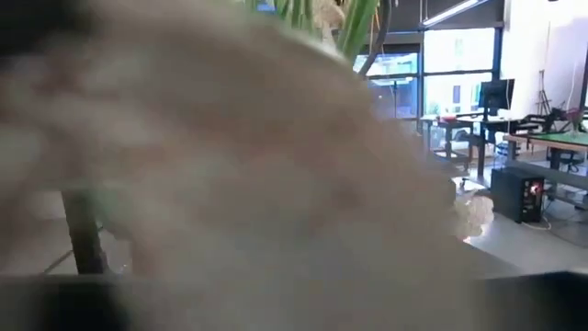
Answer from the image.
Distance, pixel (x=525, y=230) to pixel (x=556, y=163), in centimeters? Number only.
78.1
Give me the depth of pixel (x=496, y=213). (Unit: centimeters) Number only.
328.5
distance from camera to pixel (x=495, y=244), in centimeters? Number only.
269.1
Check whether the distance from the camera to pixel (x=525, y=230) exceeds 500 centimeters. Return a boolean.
false
